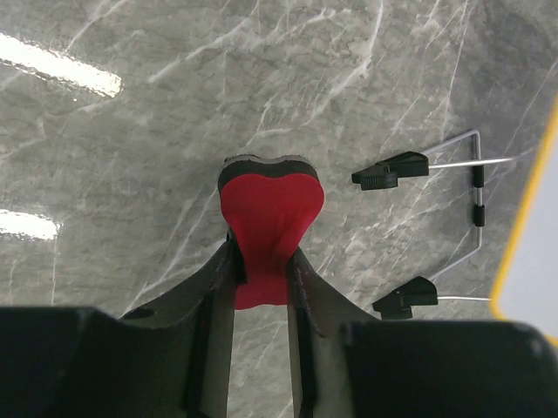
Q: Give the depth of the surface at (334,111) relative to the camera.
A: 28.9 centimetres
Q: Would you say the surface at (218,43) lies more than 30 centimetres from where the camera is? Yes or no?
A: no
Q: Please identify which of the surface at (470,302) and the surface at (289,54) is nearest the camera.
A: the surface at (289,54)
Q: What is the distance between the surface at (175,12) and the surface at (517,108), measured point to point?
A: 39.2 centimetres
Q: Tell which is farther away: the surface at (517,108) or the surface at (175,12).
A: the surface at (517,108)
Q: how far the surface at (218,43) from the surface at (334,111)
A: 10.9 centimetres
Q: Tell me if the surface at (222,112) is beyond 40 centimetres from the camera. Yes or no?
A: no
